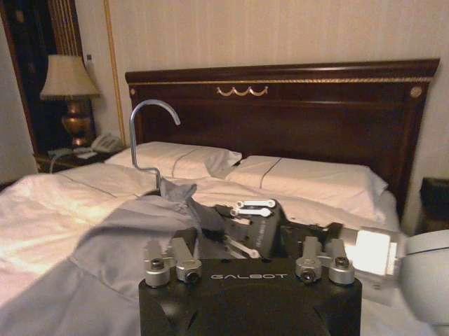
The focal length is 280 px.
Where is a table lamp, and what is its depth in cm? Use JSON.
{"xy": [69, 83], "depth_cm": 211.6}
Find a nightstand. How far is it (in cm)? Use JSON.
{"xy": [69, 161], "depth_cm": 200.5}
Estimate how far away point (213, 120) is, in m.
1.89
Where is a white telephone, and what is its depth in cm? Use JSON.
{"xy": [106, 143], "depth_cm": 222.2}
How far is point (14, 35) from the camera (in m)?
2.87
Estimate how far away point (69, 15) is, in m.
2.32
